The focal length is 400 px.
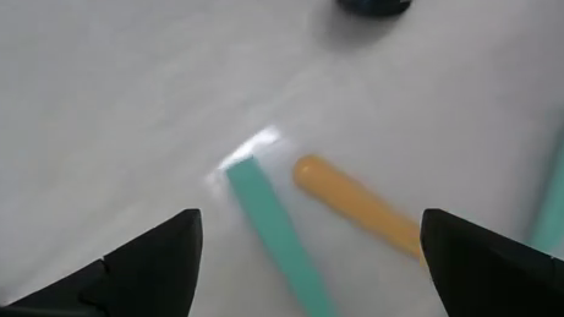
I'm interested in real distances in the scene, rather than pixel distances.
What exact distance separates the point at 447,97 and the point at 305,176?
101 mm

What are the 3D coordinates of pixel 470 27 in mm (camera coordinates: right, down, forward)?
(119, -83, 250)

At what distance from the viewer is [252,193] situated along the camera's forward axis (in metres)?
0.216

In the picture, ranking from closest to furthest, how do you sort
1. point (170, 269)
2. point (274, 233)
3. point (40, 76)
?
point (170, 269)
point (274, 233)
point (40, 76)

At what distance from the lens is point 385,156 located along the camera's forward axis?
0.234 metres

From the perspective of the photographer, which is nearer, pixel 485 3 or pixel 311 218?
pixel 311 218

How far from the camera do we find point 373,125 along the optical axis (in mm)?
237

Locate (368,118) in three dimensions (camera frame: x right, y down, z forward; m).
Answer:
(0.052, -0.024, 0.237)

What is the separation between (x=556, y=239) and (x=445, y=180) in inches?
2.53

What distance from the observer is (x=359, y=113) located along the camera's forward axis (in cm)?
23.8

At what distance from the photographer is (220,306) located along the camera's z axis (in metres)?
0.216

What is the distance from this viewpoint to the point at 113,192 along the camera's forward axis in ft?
0.737

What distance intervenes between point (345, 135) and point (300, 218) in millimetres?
56

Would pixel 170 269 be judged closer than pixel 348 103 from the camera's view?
Yes

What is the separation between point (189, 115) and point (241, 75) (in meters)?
0.040

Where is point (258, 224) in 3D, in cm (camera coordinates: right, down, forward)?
(-1.2, 3.5, 21.3)

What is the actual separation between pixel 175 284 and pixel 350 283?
0.506 feet

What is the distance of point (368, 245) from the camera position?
0.224m

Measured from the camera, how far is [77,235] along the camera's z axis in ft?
0.721

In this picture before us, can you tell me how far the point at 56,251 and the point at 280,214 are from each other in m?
0.127

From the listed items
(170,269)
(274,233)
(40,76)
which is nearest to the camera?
(170,269)

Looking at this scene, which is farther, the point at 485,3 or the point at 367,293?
the point at 485,3

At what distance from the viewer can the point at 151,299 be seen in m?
0.073
